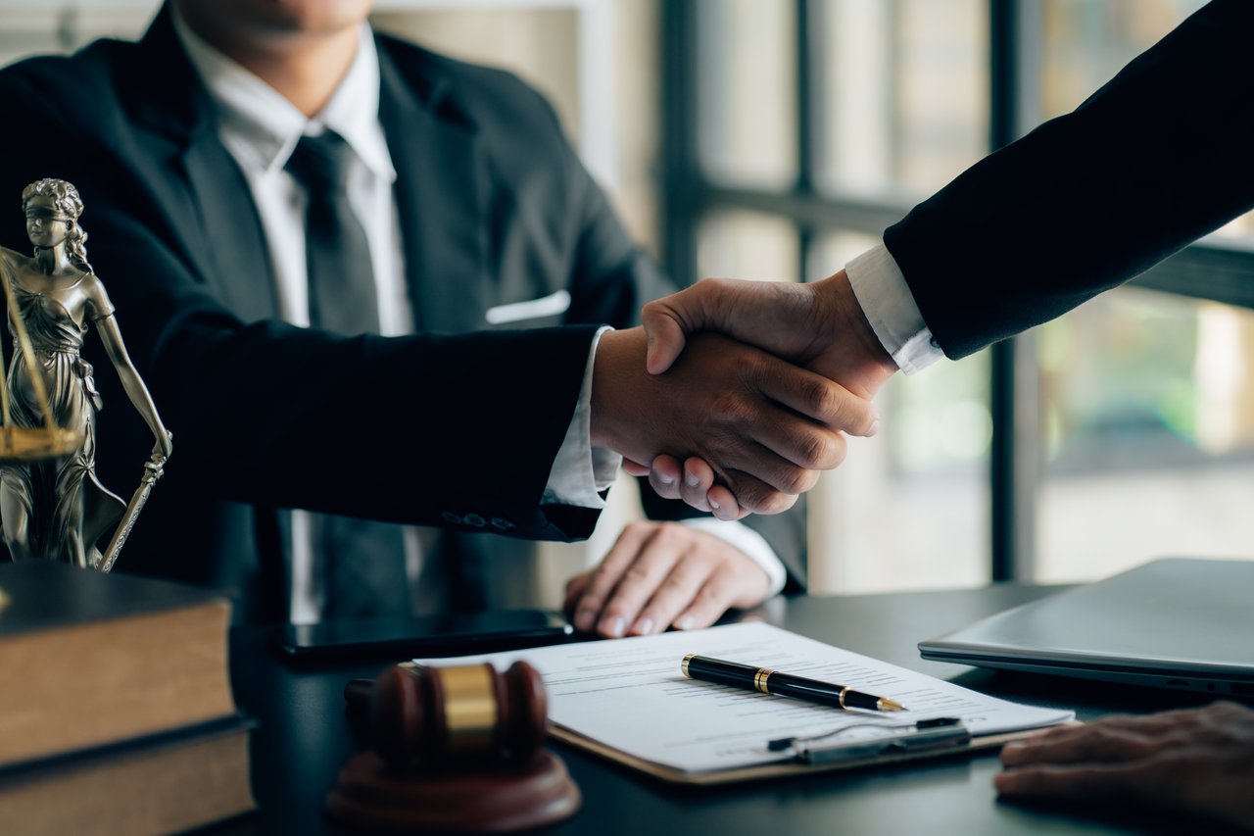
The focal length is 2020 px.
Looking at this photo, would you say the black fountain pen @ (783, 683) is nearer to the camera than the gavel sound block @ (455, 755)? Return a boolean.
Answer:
False
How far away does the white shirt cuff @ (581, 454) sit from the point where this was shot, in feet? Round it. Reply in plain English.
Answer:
About 4 feet.
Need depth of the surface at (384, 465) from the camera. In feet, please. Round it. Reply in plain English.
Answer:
About 4 feet from the camera.
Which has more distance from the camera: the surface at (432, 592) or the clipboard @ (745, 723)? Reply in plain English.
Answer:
That would be the surface at (432, 592).
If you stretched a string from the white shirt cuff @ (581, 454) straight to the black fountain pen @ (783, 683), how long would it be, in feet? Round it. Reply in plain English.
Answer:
I get 1 foot.
